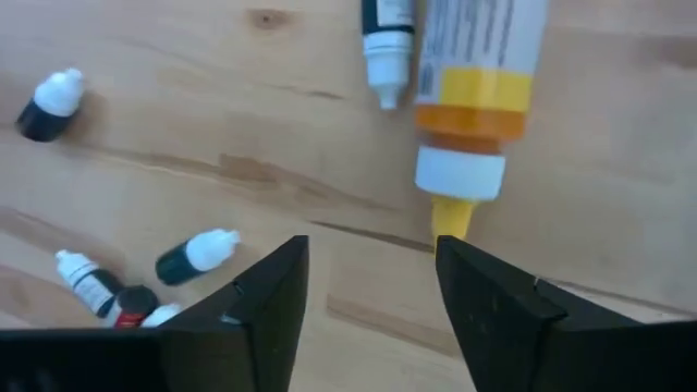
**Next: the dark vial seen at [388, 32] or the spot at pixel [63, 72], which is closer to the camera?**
In the comparison between the dark vial seen at [388, 32] and the spot at pixel [63, 72], the closer to the camera is the dark vial seen at [388, 32].

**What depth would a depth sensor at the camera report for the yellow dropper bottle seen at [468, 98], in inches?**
In this image, the depth of the yellow dropper bottle seen at [468, 98] is roughly 3.9 inches.

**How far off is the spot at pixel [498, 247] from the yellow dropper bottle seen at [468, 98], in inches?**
Between the yellow dropper bottle seen at [468, 98] and the spot at pixel [498, 247], the distance is 2.6 inches.

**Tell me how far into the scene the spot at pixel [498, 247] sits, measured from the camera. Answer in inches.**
The estimated depth of the spot at pixel [498, 247] from the camera is 5.4 inches.

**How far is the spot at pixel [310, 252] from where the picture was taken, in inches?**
The picture puts the spot at pixel [310, 252] at a depth of 6.5 inches.

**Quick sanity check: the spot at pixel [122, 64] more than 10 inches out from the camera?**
No

